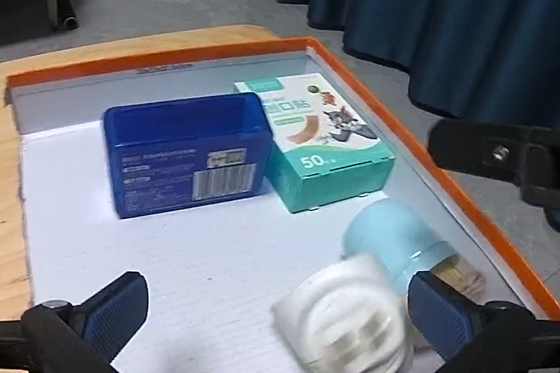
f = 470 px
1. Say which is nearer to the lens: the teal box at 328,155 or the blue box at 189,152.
the blue box
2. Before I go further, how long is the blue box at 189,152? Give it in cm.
8.6cm
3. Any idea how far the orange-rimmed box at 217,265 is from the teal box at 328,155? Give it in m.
0.091m
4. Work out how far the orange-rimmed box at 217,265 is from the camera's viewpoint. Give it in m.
0.242m
